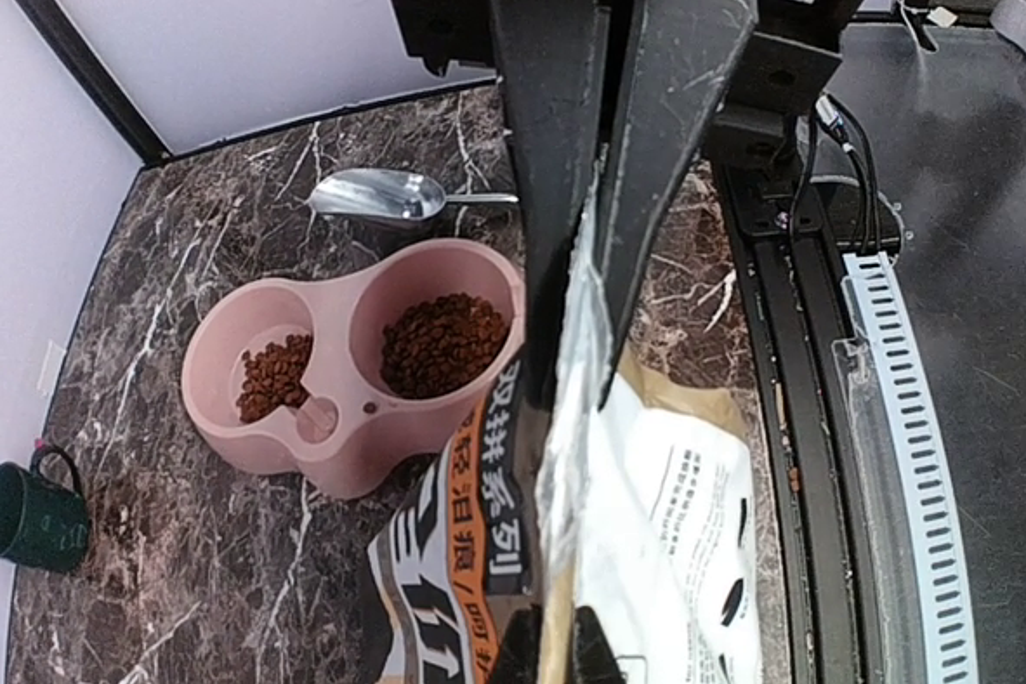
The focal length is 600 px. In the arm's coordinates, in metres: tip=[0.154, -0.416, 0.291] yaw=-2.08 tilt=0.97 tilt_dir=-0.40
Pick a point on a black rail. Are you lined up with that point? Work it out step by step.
Black rail: pixel (816, 417)
Where the gripper would land if lowered vertically: (626, 633)
Offset right in the image: about 0.138 m
Offset up in the image: about 0.130 m
Image right, in the arm's axes = (cos(yaw), sin(yaw)) = (cos(-2.08), sin(-2.08)) = (-0.487, -0.873)
Image up, in the arm's axes = (-sin(yaw), cos(yaw)) = (0.873, -0.487)
Move = offset right * image right + offset up * image up = 0.138 * (-0.487, -0.873) + 0.130 * (0.873, -0.487) = (0.046, -0.184) m
New position = tip + move = (0.154, -0.416) + (0.046, -0.184) = (0.200, -0.600) m
Distance to move = sqrt(0.046^2 + (-0.184)^2) = 0.190 m
Lined up (within 0.02 m)? 0.190 >= 0.02, so no
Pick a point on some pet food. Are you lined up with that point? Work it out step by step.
Pet food: pixel (438, 342)
Where the gripper would land if lowered vertically: (626, 633)
Offset right in the image: about -0.121 m
Offset up in the image: about 0.200 m
Image right, in the arm's axes = (cos(yaw), sin(yaw)) = (cos(-2.08), sin(-2.08)) = (-0.487, -0.873)
Image up, in the arm's axes = (-sin(yaw), cos(yaw)) = (0.873, -0.487)
Move = offset right * image right + offset up * image up = -0.121 * (-0.487, -0.873) + 0.200 * (0.873, -0.487) = (0.234, 0.008) m
New position = tip + move = (0.154, -0.416) + (0.234, 0.008) = (0.388, -0.408) m
Distance to move = sqrt(0.234^2 + 0.008^2) = 0.234 m
Lined up (within 0.02 m)? 0.234 >= 0.02, so no
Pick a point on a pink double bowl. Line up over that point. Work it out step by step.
Pink double bowl: pixel (226, 426)
Where the gripper would land if lowered vertically: (626, 633)
Offset right in the image: about -0.298 m
Offset up in the image: about 0.142 m
Image right, in the arm's axes = (cos(yaw), sin(yaw)) = (cos(-2.08), sin(-2.08)) = (-0.487, -0.873)
Image up, in the arm's axes = (-sin(yaw), cos(yaw)) = (0.873, -0.487)
Move = offset right * image right + offset up * image up = -0.298 * (-0.487, -0.873) + 0.142 * (0.873, -0.487) = (0.269, 0.191) m
New position = tip + move = (0.154, -0.416) + (0.269, 0.191) = (0.423, -0.225) m
Distance to move = sqrt(0.269^2 + 0.191^2) = 0.330 m
Lined up already (within 0.02 m)? 0.330 >= 0.02, so no
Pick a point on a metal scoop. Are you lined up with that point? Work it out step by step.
Metal scoop: pixel (382, 197)
Where the gripper would land if lowered vertically: (626, 633)
Offset right in the image: about -0.174 m
Offset up in the image: about 0.329 m
Image right, in the arm's axes = (cos(yaw), sin(yaw)) = (cos(-2.08), sin(-2.08)) = (-0.487, -0.873)
Image up, in the arm's axes = (-sin(yaw), cos(yaw)) = (0.873, -0.487)
Move = offset right * image right + offset up * image up = -0.174 * (-0.487, -0.873) + 0.329 * (0.873, -0.487) = (0.372, -0.008) m
New position = tip + move = (0.154, -0.416) + (0.372, -0.008) = (0.526, -0.424) m
Distance to move = sqrt(0.372^2 + (-0.008)^2) = 0.372 m
Lined up (within 0.02 m)? 0.372 >= 0.02, so no
